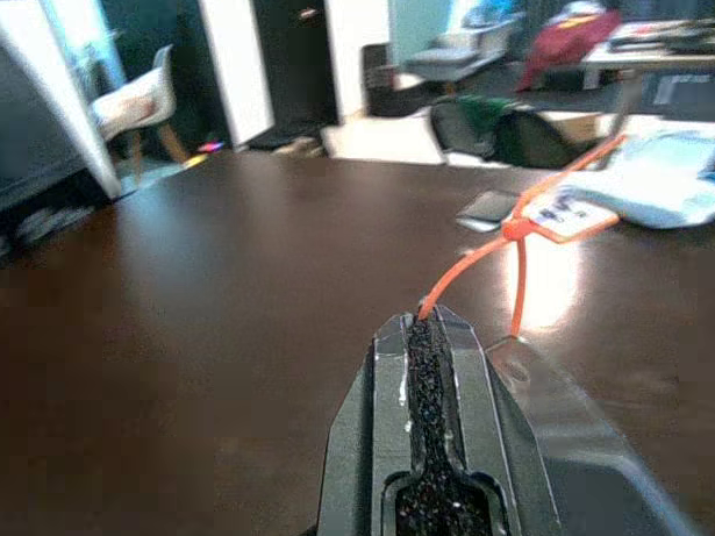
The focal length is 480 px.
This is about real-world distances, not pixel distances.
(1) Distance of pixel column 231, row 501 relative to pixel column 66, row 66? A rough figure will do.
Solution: 66 cm
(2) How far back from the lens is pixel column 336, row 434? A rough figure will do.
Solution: 7 cm
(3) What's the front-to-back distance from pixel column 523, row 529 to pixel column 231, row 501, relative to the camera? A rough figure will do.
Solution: 21 cm
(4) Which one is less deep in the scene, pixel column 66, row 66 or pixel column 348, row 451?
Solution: pixel column 348, row 451
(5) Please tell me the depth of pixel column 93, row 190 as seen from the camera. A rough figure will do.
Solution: 71 cm
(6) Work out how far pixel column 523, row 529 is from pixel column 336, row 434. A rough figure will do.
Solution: 3 cm
